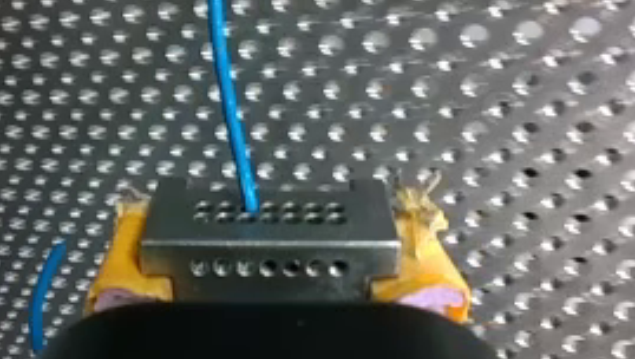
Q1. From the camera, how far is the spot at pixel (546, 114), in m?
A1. Maybe 0.305 meters.

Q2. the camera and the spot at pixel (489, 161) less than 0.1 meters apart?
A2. No

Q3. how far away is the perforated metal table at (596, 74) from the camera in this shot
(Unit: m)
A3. Roughly 0.292 meters from the viewpoint.

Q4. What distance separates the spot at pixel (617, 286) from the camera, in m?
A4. That's 0.323 meters.

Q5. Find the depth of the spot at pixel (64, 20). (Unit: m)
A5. That's 0.371 meters.

